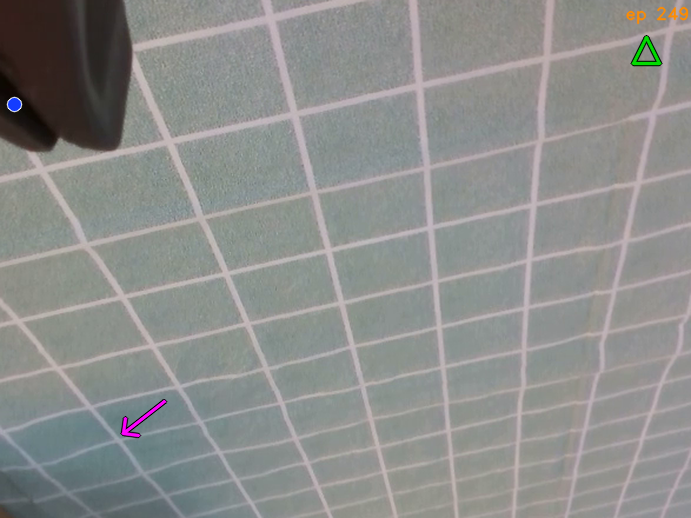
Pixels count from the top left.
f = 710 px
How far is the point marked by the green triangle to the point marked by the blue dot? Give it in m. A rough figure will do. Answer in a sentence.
The 3D distance between the point marked by the green triangle and the point marked by the blue dot comes to 0.25 m.

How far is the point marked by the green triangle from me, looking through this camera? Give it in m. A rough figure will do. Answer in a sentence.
The point marked by the green triangle is at a depth of 0.28 m.

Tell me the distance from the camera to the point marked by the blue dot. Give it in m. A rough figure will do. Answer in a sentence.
From the viewpoint of this photo, the point marked by the blue dot is 0.09 m away.

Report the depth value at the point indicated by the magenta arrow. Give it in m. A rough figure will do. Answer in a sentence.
Judging by eye, the point indicated by the magenta arrow is 0.41 m from the camera.

